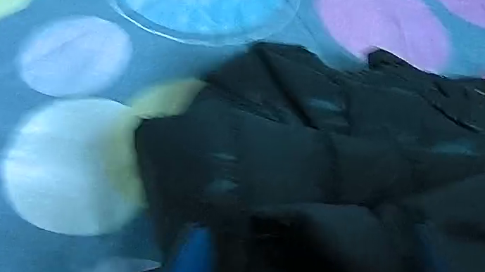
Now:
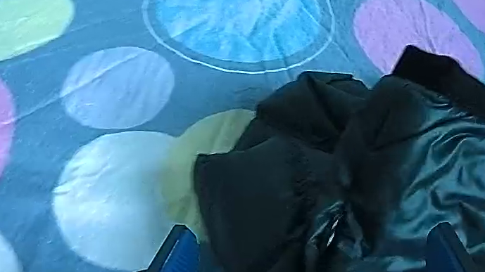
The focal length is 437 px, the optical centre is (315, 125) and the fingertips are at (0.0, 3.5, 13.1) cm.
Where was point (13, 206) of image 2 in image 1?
out of view
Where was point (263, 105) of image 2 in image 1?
[214, 75]
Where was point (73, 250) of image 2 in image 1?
[17, 212]
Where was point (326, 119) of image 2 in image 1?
[275, 90]
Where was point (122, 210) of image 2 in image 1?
[67, 174]
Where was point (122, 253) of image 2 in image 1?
[62, 216]
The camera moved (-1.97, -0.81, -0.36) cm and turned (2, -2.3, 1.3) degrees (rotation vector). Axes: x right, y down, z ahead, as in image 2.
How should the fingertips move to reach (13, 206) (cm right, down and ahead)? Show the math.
Same point in image 1: out of view, so can't triangulate
Depth by eye ≈ 18.5 cm
Right of the camera ≈ -15.7 cm
Down from the camera ≈ 4.2 cm
Offset = (right, down, depth) - fingertips = (-15.7, 4.2, 18.5) - (0.0, 3.5, 13.1) = (-15.7, 0.7, 5.4) cm
If I closed now, would that point be between the fingertips? no
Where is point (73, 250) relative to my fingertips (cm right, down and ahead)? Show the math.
Same point in image 1: (17, 212)
Lens distortion: too large to triangulate
Depth by eye ≈ 18.2 cm
Right of the camera ≈ -11.7 cm
Down from the camera ≈ 6.1 cm
Offset = (right, down, depth) - fingertips = (-11.7, 6.1, 18.2) - (0.0, 3.5, 13.1) = (-11.7, 2.6, 5.1) cm
If I closed now, would that point be between the fingertips? no
